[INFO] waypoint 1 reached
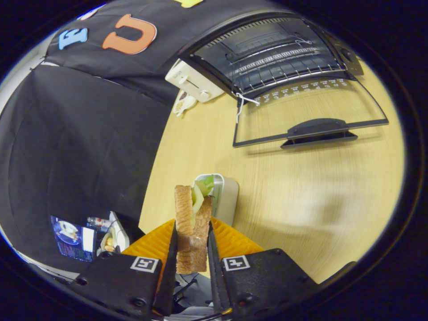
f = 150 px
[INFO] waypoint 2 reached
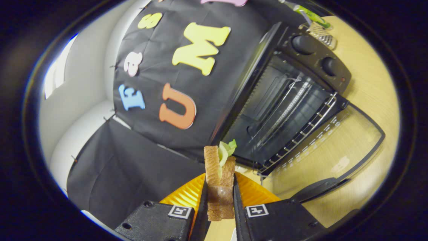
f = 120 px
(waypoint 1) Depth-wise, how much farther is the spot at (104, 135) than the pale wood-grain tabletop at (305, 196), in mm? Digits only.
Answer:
508
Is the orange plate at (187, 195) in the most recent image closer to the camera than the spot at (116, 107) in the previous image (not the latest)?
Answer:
Yes
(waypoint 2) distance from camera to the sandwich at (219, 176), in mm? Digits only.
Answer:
113
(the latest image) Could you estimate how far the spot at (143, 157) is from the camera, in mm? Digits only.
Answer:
832
